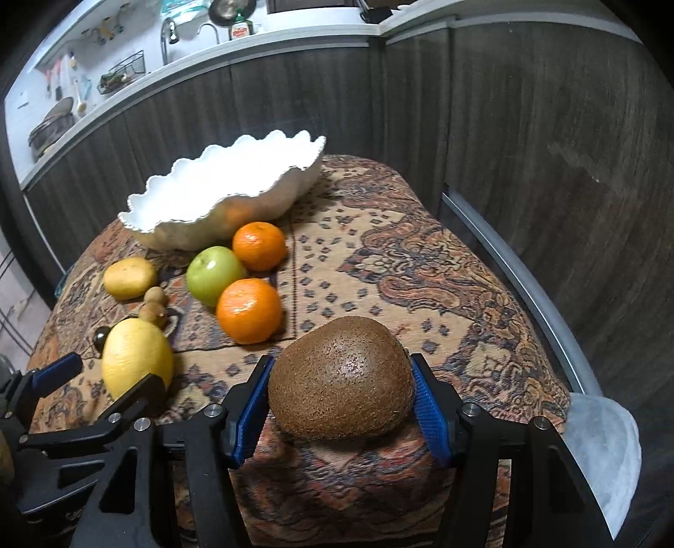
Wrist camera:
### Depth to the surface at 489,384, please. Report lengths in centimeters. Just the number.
13.3

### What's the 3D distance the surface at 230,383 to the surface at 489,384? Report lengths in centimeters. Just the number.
16.3

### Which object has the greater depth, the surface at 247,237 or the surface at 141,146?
surface at 141,146

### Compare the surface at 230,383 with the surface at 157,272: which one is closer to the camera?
surface at 230,383

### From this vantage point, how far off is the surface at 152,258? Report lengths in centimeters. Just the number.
26.2

